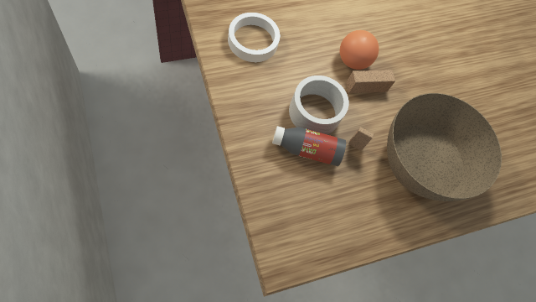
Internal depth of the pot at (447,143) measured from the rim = 7 centimetres
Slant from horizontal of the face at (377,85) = 89 degrees
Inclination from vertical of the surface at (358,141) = 0 degrees
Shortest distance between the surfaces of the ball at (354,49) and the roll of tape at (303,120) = 6 centimetres
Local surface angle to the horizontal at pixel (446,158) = 0 degrees
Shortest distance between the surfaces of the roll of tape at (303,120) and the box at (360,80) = 3 centimetres
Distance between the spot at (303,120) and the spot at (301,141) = 4 centimetres
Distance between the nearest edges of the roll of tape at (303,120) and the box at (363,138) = 3 centimetres
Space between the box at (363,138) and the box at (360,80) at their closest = 10 centimetres
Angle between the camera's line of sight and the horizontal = 65 degrees
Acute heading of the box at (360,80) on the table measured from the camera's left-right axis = 7 degrees
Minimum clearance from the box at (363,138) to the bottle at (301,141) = 2 centimetres
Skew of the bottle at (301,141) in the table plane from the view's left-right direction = 13 degrees
